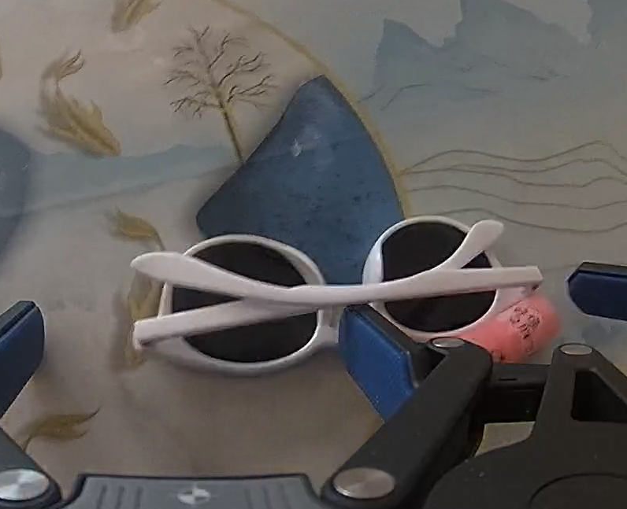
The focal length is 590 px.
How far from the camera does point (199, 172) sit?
189 mm

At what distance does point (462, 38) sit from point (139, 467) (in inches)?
8.60

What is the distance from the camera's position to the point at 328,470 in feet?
0.517

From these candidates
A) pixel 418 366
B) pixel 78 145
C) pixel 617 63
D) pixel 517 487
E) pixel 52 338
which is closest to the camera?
pixel 517 487

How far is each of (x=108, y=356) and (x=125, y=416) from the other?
0.018 m

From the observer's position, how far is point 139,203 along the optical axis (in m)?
0.179

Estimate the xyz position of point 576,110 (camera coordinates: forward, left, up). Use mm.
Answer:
(249, -124, 61)

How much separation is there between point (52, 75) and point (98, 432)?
0.423 feet

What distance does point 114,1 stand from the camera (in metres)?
0.216

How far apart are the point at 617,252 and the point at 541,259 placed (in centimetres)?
4.2

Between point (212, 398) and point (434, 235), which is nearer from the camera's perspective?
point (212, 398)

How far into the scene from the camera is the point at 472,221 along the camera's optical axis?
207 millimetres

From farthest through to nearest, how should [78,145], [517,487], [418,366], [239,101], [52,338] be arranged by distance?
1. [239,101]
2. [78,145]
3. [52,338]
4. [418,366]
5. [517,487]

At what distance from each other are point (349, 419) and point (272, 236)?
6.1 centimetres

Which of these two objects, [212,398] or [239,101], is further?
[239,101]

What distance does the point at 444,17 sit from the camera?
257 millimetres

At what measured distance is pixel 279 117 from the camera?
0.678ft

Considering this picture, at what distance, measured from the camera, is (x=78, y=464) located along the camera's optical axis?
141 mm

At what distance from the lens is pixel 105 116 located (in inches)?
7.49

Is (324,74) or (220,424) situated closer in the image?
(220,424)

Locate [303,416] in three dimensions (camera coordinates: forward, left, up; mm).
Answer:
(163, 2, -46)

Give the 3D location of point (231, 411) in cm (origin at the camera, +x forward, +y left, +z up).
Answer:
(15.8, 2.1, -4.3)

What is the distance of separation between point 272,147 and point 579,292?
0.118 m
